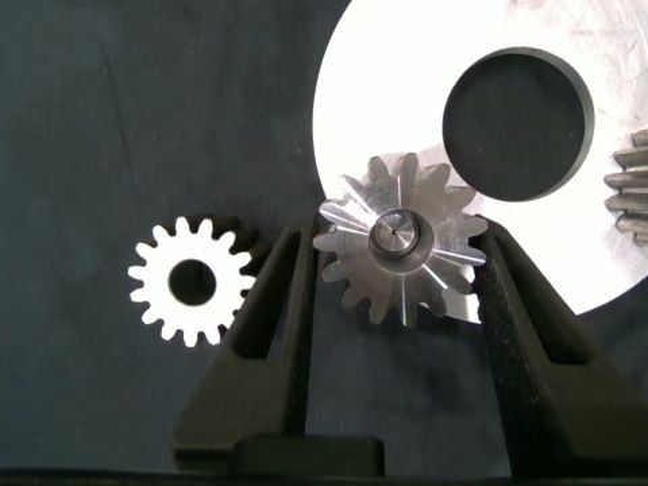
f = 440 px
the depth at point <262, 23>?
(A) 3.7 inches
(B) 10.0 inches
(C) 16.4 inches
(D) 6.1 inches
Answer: D
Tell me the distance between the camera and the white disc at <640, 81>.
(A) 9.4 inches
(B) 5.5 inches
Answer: B
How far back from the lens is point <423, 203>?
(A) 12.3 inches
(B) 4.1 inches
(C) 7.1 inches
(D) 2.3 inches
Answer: B
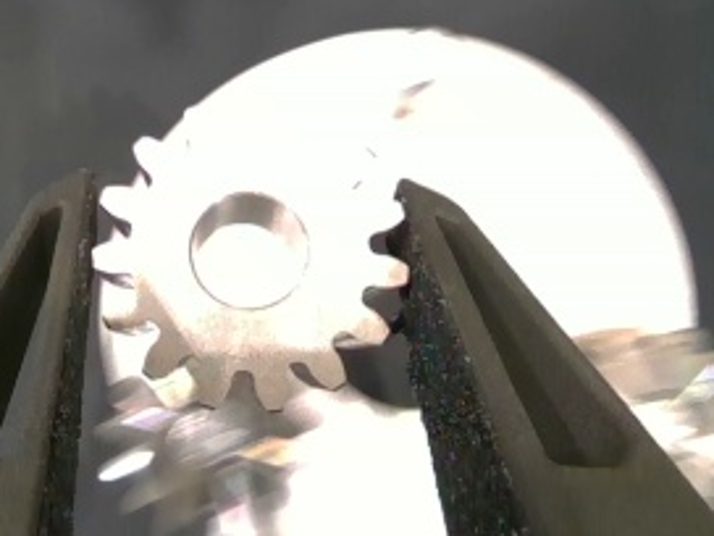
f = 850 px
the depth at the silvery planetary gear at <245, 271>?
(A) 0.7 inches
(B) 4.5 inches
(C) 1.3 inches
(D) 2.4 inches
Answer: B
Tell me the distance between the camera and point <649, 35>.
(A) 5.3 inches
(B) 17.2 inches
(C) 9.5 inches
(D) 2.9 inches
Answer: C
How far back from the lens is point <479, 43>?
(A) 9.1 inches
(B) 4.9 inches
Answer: A
